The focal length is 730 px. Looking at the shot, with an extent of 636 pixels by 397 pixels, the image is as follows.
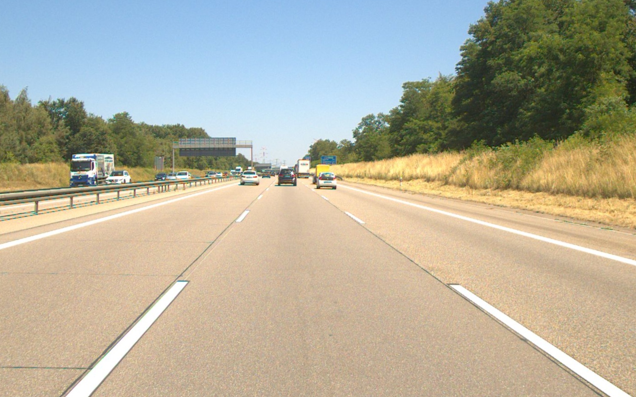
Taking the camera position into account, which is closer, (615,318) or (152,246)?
(615,318)

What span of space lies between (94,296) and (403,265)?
5.14m

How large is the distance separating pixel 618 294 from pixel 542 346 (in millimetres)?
3461

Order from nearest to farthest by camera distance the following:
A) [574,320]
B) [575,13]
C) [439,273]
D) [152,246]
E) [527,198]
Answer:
[574,320] → [439,273] → [152,246] → [527,198] → [575,13]

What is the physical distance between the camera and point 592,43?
63099 millimetres

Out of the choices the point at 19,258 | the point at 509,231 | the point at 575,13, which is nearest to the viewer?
the point at 19,258

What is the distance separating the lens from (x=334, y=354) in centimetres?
618

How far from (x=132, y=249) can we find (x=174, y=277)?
383 cm

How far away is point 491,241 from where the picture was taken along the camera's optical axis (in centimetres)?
1644

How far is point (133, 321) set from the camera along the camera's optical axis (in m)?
7.31

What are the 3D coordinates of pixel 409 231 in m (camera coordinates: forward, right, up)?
(18.75, 2.33, -0.80)

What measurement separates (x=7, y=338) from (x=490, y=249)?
10.3m

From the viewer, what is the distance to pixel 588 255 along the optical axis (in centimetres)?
1413

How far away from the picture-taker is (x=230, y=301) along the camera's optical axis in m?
8.59

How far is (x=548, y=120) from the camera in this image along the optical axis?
69231 millimetres

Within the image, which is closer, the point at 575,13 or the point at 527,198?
the point at 527,198

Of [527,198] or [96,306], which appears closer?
[96,306]

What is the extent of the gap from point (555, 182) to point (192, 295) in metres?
27.8

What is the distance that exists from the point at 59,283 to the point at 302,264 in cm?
393

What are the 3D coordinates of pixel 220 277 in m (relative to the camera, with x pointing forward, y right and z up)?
(10.46, -1.39, -1.07)

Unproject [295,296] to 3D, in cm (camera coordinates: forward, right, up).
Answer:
(898, -28, -113)

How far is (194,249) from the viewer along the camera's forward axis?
14104 mm

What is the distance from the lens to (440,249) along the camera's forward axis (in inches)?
581
